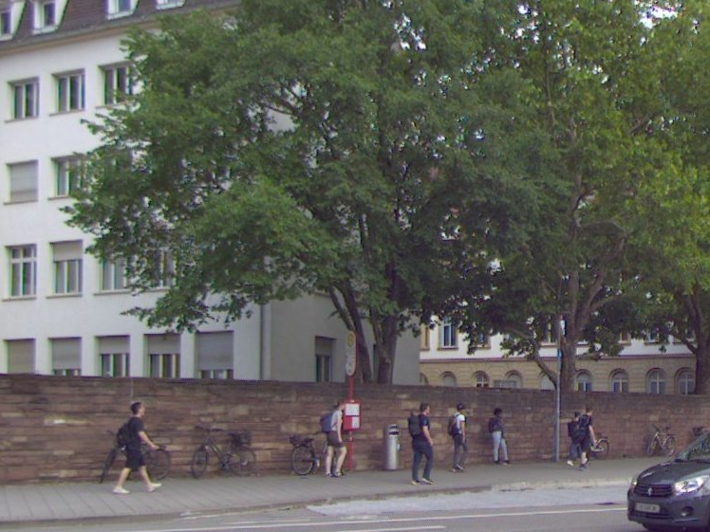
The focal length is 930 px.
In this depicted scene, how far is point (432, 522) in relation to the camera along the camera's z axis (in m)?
13.1

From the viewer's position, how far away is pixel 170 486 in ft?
62.2

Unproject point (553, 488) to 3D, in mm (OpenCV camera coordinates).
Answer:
(4301, 4656, 19736)

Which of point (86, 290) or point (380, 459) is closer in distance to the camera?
point (380, 459)

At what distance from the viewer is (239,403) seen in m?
23.5

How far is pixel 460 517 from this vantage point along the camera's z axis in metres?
13.9

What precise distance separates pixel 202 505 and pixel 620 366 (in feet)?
186

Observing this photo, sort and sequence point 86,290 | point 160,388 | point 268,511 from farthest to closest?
point 86,290, point 160,388, point 268,511

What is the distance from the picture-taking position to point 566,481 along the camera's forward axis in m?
21.2

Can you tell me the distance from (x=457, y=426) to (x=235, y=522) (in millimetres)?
11585

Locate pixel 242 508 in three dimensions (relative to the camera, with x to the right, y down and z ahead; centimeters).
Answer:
(-192, 403, 1643)

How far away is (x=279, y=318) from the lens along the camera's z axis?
110ft

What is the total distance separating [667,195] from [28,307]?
25.7 metres

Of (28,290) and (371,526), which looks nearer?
(371,526)

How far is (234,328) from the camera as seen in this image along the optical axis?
33.4m

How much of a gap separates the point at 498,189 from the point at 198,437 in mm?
9007

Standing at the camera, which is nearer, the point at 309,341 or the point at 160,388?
the point at 160,388

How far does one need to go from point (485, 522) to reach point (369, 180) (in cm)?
1010

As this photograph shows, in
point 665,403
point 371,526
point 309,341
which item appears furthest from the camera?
point 309,341

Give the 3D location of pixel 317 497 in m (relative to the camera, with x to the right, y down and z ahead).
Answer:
(-0.71, 4.26, 18.04)

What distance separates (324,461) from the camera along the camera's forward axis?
22.9 meters

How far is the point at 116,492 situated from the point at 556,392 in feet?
51.3

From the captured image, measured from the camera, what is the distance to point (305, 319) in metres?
34.7
